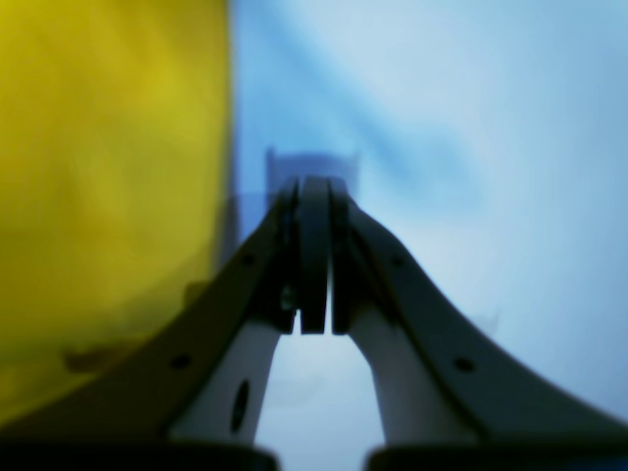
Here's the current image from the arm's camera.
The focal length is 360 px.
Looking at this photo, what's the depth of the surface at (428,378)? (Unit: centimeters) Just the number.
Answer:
5.7
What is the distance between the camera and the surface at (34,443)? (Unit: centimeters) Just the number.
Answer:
4.1
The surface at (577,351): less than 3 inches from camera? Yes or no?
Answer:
No.
